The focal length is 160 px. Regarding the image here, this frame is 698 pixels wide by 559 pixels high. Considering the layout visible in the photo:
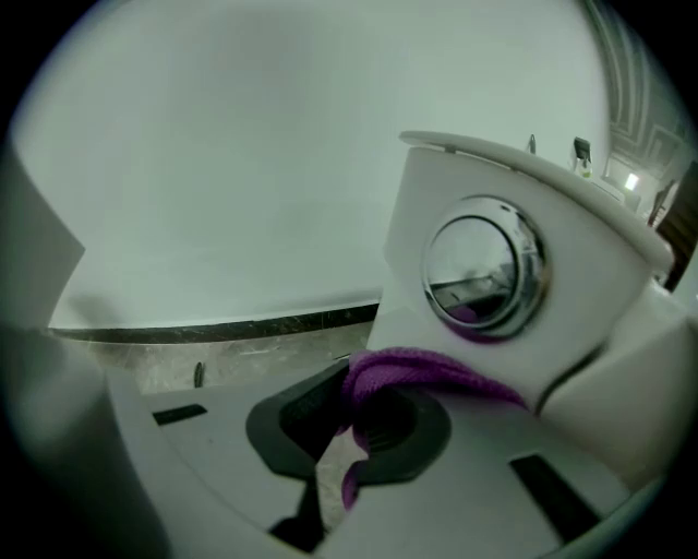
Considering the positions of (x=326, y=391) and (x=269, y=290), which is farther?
(x=269, y=290)

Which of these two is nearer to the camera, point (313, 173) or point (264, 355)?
point (313, 173)

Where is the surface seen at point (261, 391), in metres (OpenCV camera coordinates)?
(-0.245, 0.300, 0.364)

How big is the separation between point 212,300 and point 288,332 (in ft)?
0.82

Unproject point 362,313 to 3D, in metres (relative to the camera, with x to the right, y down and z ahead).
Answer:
(0.036, 0.120, 0.572)

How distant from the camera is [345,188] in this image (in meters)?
0.30

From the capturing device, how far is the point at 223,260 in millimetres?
310

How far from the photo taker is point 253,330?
1.515 ft

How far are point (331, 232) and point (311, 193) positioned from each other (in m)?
0.09

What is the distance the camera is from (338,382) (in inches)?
3.57

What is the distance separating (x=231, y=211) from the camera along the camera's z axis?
0.849ft

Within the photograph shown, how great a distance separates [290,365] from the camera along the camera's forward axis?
17.48 inches

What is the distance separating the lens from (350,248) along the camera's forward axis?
398mm

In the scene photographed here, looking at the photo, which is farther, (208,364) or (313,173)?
(208,364)

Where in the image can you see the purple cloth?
(420, 376)

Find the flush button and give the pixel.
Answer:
(482, 273)

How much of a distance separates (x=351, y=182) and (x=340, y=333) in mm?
459

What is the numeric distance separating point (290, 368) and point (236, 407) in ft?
0.62

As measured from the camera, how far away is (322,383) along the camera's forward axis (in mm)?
79
